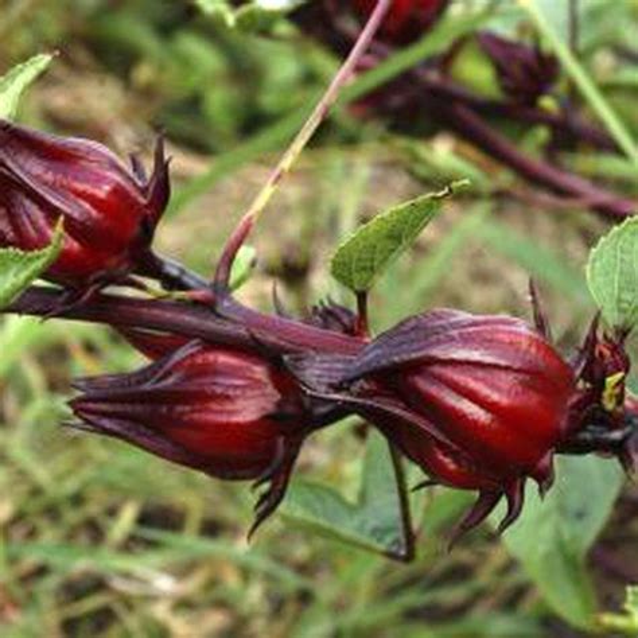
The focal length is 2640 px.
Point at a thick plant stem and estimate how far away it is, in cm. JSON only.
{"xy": [189, 322], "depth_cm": 48.0}
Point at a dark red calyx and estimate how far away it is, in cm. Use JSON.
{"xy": [205, 412], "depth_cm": 47.4}
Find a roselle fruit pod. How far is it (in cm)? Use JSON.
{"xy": [459, 401], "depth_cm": 45.6}
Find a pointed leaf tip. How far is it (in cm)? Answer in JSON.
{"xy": [385, 238], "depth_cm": 47.8}
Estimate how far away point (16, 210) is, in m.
0.47
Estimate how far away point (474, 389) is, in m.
0.46
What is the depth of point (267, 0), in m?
0.65
